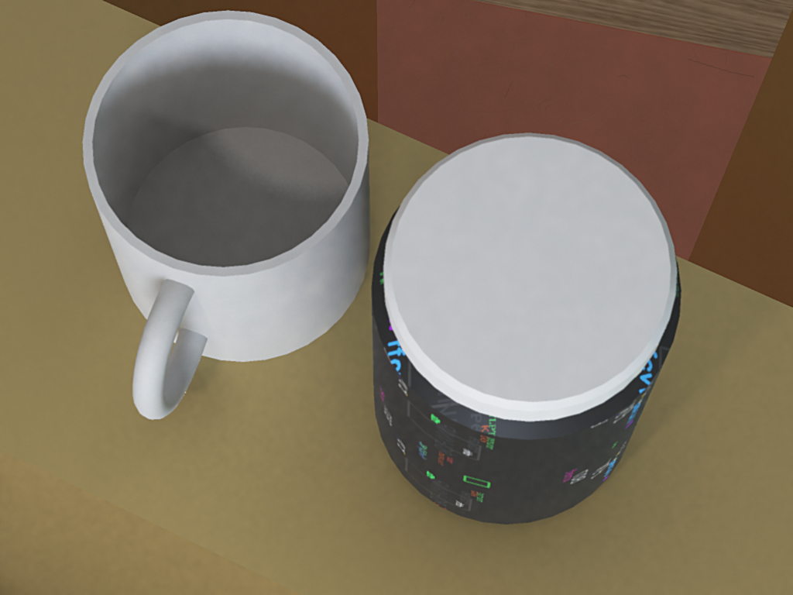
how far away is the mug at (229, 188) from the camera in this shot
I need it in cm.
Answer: Roughly 75.6 cm.
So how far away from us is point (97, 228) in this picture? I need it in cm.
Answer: I'd estimate 75.6 cm.
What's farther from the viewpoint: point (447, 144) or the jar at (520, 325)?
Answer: I think point (447, 144).
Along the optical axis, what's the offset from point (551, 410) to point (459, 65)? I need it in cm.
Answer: My estimate is 86.6 cm.
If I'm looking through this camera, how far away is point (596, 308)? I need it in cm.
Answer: It's about 59.8 cm away.
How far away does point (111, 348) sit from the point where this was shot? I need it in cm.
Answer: It's about 74.2 cm away.
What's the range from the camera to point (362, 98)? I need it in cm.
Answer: 135.2 cm.
